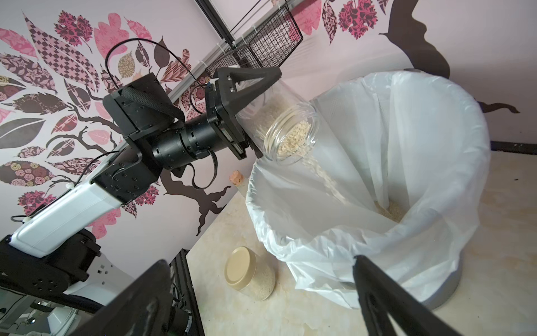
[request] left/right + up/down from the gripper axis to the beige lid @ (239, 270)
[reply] Left: 5.3 cm, down: 30.4 cm.
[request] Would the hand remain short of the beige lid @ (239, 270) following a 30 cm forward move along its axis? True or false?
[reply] False.
